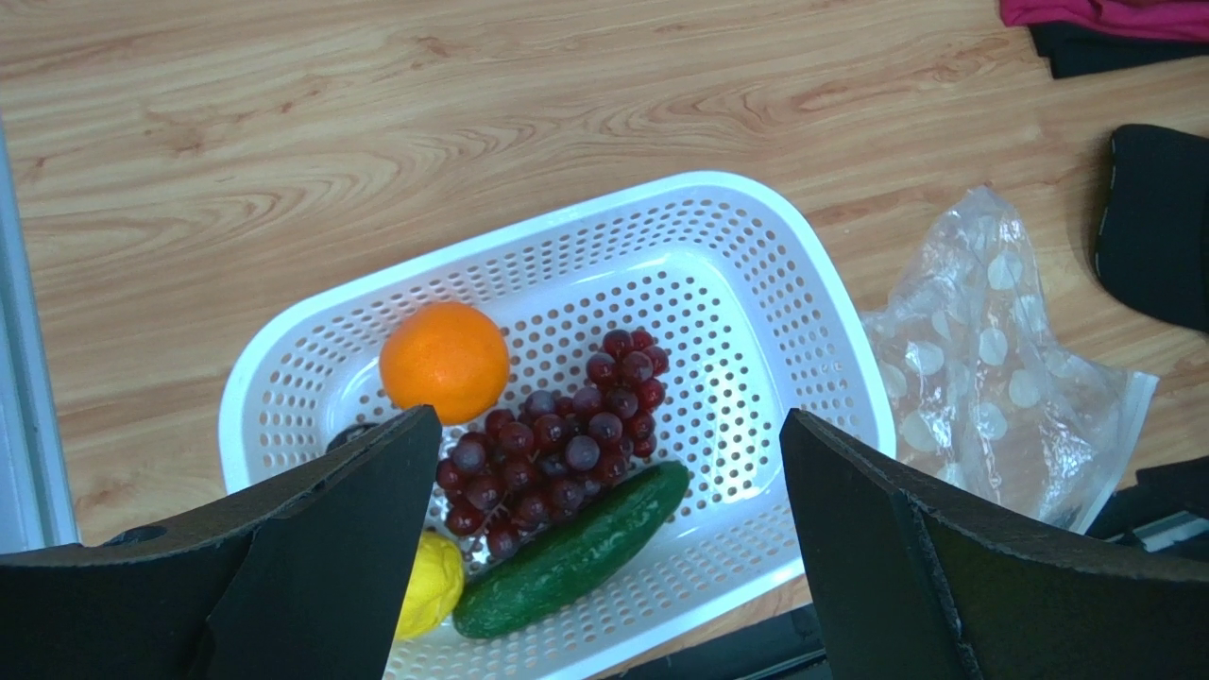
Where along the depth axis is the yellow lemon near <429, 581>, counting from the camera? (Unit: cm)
34.4 cm

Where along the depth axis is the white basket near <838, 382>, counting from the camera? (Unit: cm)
38.7 cm

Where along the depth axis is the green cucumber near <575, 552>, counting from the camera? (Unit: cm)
37.0 cm

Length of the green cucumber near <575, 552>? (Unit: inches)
6.5 in

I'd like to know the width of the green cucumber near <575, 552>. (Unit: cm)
4.5 cm

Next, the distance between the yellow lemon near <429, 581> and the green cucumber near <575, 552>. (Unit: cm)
8.5 cm

